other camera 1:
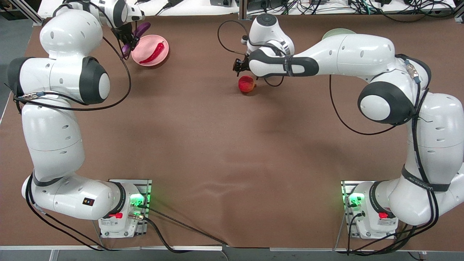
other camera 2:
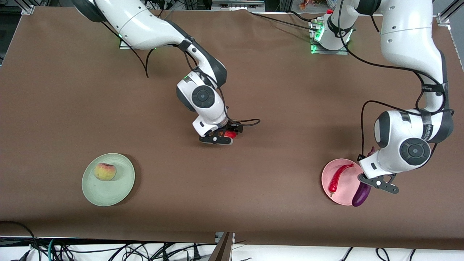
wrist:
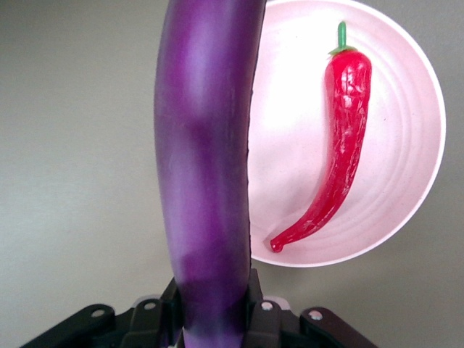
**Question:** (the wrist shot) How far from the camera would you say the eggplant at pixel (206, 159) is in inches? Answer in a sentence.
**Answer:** Along the camera's viewing axis, the eggplant at pixel (206, 159) is 3.7 in out.

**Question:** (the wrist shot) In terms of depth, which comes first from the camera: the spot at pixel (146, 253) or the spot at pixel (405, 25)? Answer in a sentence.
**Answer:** Between the spot at pixel (146, 253) and the spot at pixel (405, 25), the one more in the foreground is the spot at pixel (405, 25).

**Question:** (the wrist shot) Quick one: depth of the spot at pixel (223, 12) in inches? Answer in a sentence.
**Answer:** The z-distance from the camera to the spot at pixel (223, 12) is 3.3 in.

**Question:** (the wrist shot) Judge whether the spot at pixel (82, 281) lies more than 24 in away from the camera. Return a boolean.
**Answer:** false

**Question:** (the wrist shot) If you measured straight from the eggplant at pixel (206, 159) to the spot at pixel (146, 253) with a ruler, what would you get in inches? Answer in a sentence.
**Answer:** In the real scene, the eggplant at pixel (206, 159) and the spot at pixel (146, 253) are separated by 8.3 in, point to point.

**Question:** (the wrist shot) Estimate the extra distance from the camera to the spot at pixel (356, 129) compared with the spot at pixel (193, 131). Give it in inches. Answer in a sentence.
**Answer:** Taking the spot at pixel (193, 131) as the reference, the spot at pixel (356, 129) is farther away by 4.0 in.

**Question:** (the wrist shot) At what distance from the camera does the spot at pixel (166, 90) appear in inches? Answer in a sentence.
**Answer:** From the lens, the spot at pixel (166, 90) is about 3.6 in away.

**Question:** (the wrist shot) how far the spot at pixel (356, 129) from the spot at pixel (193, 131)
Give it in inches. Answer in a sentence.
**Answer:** A straight line from the spot at pixel (356, 129) to the spot at pixel (193, 131) would be 5.6 in long.

